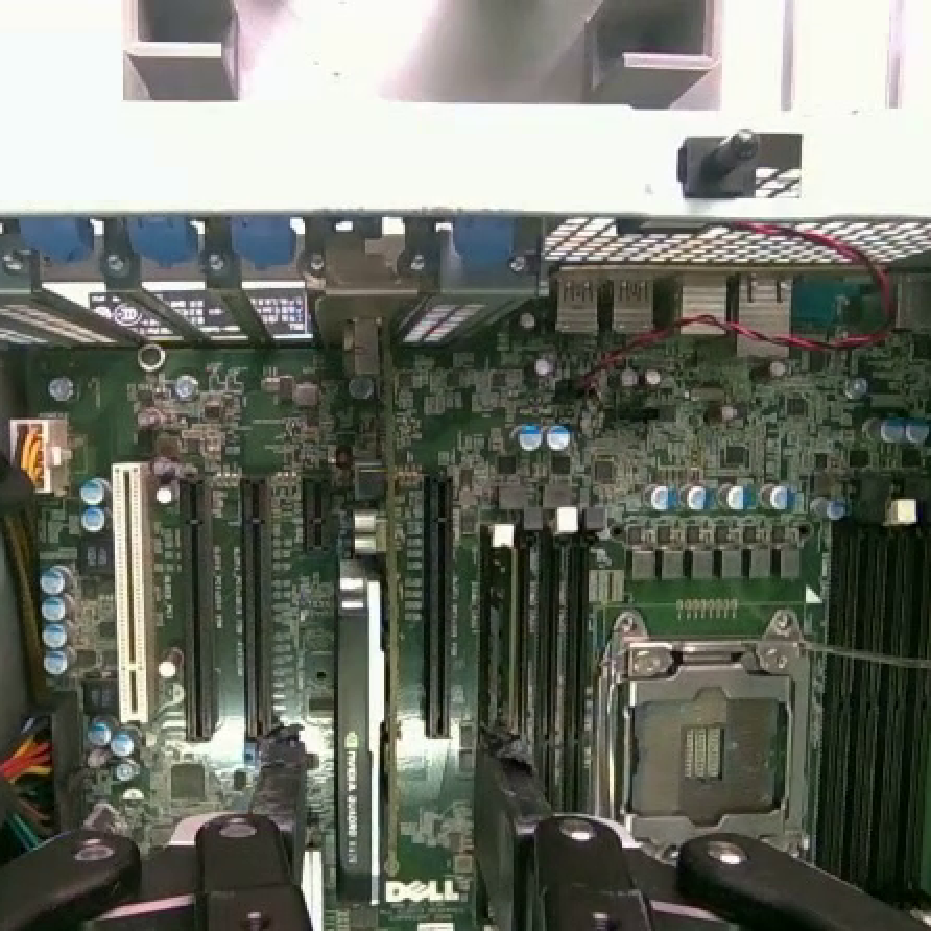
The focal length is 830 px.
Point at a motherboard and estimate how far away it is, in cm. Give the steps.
Pixel: (529, 537)
Endpoints: (79, 697), (853, 579)
Size in the image = sqrt((853 - 79)**2 + (697 - 579)**2) = 783 px
True size ~ 27.1 cm
Depth = focal length * true size / size in the image = 830 * 27.1 / 783 = 28.7 cm
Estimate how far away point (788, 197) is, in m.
0.128
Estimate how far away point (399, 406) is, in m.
0.278
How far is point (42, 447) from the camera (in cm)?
25.2
